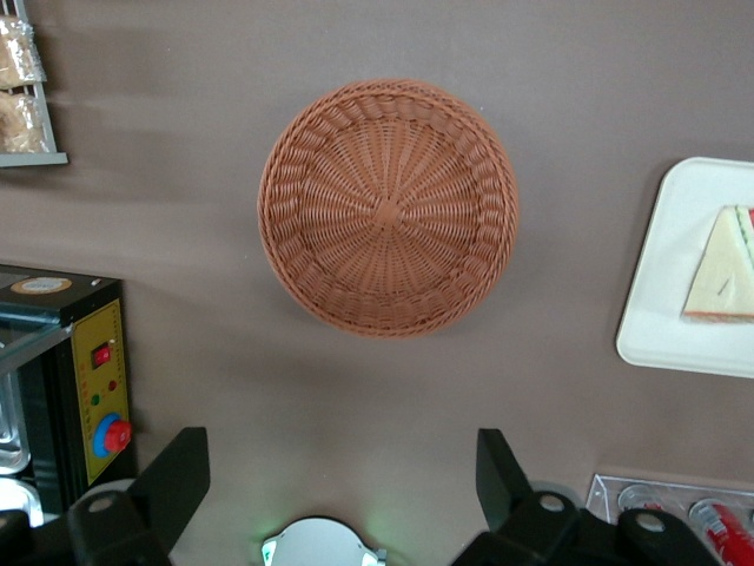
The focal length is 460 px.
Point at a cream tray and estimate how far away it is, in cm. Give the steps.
Position in the image: (666, 305)
Endpoints: (683, 369), (706, 158)
Apparent size = √((706 − 683)² + (369 − 158)²) = 212 px
Real size ≈ 27.0 cm
Distance from the camera = focal length × real size ÷ apparent size = 460 × 27.0 ÷ 212 = 58.6 cm
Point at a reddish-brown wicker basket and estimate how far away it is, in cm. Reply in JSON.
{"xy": [390, 206], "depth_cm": 55.5}
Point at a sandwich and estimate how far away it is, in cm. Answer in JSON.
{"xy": [721, 276], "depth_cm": 56.5}
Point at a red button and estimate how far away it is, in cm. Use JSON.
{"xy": [103, 355], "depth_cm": 59.0}
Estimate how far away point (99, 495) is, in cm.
10.6
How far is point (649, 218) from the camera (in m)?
0.551
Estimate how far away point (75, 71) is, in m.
0.540
